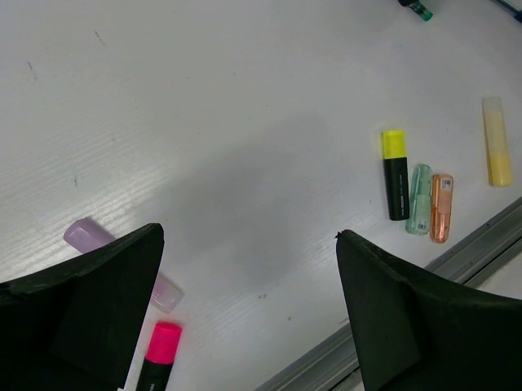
fingertip approach distance the yellow marker at (499, 163): 216 millimeters
the yellow marker at (499, 163) lateral offset from jaws: 313 millimeters right
